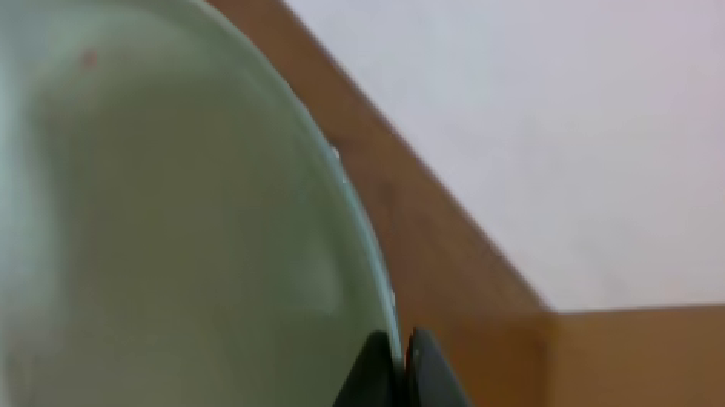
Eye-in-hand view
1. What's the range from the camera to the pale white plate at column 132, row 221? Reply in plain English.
From the viewpoint of this photo, the pale white plate at column 132, row 221 is 13.5 centimeters away.
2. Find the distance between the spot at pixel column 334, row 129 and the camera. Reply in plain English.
The camera sees the spot at pixel column 334, row 129 at a depth of 52.2 centimeters.
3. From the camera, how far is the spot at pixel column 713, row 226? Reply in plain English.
The distance between the camera and the spot at pixel column 713, row 226 comes out to 60.0 centimeters.
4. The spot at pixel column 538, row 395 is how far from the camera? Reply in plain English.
Judging by eye, the spot at pixel column 538, row 395 is 77.6 centimeters from the camera.
